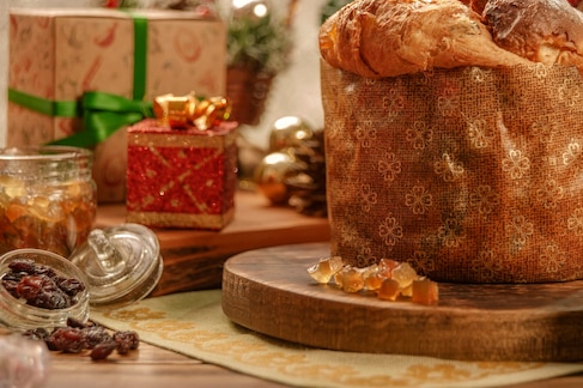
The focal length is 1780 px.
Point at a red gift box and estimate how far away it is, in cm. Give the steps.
Location: (181, 175)
Endpoints: (127, 174), (236, 176)
Apparent span = √((236 - 127)² + (176 - 174)²) = 109 px
Actual span ≈ 6.9 cm
Depth = focal length × actual span / apparent span = 1780 × 6.9 / 109 = 112.7 cm
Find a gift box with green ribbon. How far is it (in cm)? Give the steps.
Location: (104, 76)
Endpoints: (8, 104), (224, 42)
Apparent span = √((224 - 8)² + (104 - 42)²) = 225 px
Actual span ≈ 15.2 cm
Depth = focal length × actual span / apparent span = 1780 × 15.2 / 225 = 120.2 cm
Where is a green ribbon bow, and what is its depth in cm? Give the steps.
Location: (99, 103)
Endpoints: (50, 143), (145, 74)
Apparent span = √((145 - 50)² + (143 - 74)²) = 117 px
Actual span ≈ 7.9 cm
Depth = focal length × actual span / apparent span = 1780 × 7.9 / 117 = 120.2 cm
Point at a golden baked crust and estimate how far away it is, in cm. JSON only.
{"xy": [463, 24], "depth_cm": 98.3}
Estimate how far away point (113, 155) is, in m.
1.213
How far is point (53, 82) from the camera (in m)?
1.191
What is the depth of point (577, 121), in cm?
100.4
